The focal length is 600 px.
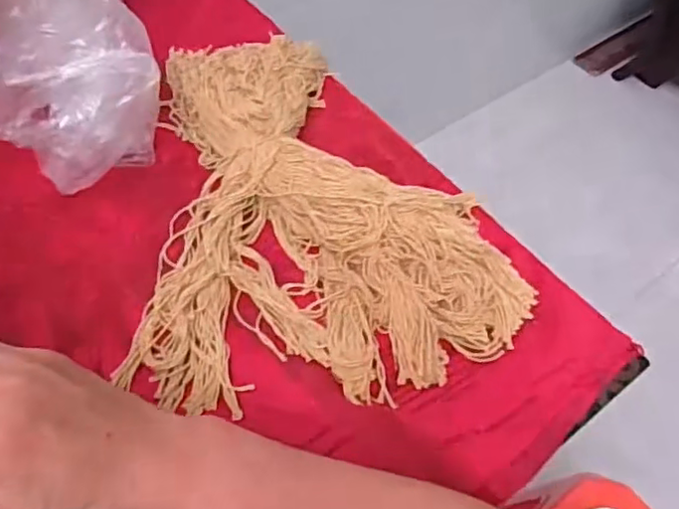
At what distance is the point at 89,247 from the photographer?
501mm

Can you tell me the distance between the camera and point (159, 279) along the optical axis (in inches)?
19.15

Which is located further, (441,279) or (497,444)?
(441,279)

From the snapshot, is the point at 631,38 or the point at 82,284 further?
the point at 631,38

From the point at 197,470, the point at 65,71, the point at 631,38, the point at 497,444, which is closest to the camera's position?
the point at 197,470

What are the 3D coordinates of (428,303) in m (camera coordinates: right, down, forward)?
(0.069, 0.038, 0.469)

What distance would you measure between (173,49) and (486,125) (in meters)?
1.610

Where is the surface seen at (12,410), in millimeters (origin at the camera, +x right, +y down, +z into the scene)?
(-140, 67, 255)

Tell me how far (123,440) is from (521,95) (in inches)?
80.43

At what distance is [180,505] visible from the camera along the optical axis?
0.951ft

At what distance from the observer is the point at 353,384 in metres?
0.441

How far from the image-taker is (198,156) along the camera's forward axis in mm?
567

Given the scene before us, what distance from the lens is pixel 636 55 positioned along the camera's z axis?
1957 millimetres

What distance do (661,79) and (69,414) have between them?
2.101 m

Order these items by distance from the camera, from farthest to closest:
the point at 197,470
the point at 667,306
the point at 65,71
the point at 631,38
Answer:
the point at 631,38 > the point at 667,306 > the point at 65,71 > the point at 197,470

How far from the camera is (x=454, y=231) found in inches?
19.60

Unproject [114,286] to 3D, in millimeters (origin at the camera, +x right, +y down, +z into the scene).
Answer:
(-183, 26, 486)

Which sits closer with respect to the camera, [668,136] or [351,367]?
[351,367]

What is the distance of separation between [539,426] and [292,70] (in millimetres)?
400

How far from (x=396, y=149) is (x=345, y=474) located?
14.01 inches

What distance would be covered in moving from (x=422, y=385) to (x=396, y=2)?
6.372ft

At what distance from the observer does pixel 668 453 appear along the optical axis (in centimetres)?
172.7

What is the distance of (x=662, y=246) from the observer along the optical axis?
1807 mm
